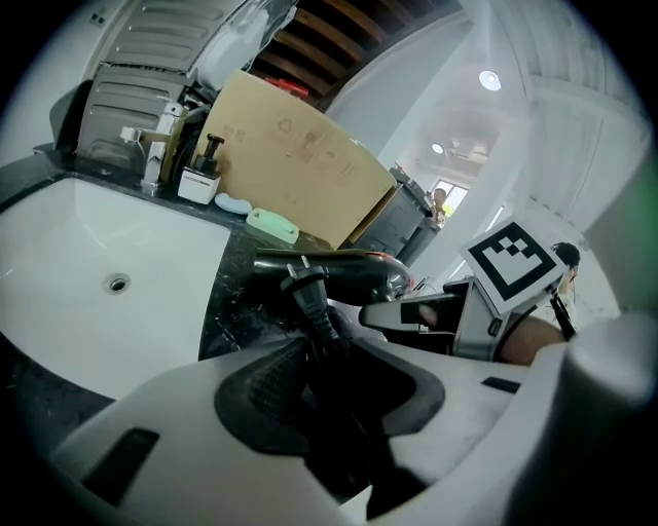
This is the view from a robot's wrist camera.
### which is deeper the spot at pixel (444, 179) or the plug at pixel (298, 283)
the spot at pixel (444, 179)

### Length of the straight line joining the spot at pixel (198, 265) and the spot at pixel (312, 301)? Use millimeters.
157 mm

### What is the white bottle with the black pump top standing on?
It is standing on the dark countertop beside the sink.

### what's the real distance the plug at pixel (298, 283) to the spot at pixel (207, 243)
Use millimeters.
185 mm

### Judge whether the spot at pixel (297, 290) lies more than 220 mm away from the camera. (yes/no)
no

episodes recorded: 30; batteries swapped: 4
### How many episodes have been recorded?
30 episodes

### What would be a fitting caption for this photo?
A gripper holds a black power plug beside a white sink set in a dark counter.

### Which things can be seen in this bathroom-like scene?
A white sink, a faucet, a pump bottle, a cardboard box, a black power plug, a gripper and a black-and-white square marker are in view.

